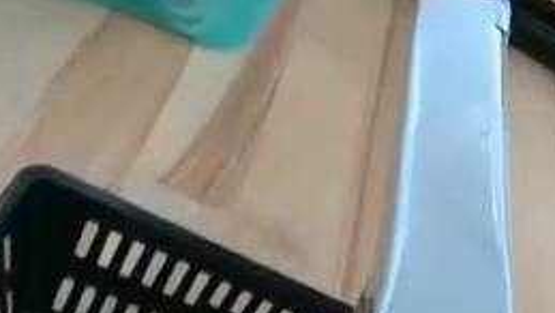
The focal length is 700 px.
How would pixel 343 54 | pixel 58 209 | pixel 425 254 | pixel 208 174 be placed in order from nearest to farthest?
pixel 425 254
pixel 58 209
pixel 208 174
pixel 343 54

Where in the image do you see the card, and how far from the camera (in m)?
(440, 269), 0.078 m

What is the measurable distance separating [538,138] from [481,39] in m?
0.365

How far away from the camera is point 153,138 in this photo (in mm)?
301

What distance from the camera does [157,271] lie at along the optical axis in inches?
8.29

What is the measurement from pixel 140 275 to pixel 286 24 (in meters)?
0.228

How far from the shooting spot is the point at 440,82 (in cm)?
10.3

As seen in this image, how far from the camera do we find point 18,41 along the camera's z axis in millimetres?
305

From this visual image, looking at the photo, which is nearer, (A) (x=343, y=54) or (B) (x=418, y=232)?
(B) (x=418, y=232)

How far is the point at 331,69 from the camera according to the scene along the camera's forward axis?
1.286 ft

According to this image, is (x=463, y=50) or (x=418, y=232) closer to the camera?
(x=418, y=232)

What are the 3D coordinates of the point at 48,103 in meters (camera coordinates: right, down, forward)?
(-0.089, -0.020, 0.289)

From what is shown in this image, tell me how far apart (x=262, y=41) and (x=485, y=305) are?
1.051ft

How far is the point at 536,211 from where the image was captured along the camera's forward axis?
0.389m

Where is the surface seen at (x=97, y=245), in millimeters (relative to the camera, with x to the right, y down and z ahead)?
(-51, 26, 205)

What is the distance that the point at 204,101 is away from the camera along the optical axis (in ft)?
1.079

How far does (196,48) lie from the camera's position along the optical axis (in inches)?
13.92

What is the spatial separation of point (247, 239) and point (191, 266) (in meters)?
0.081
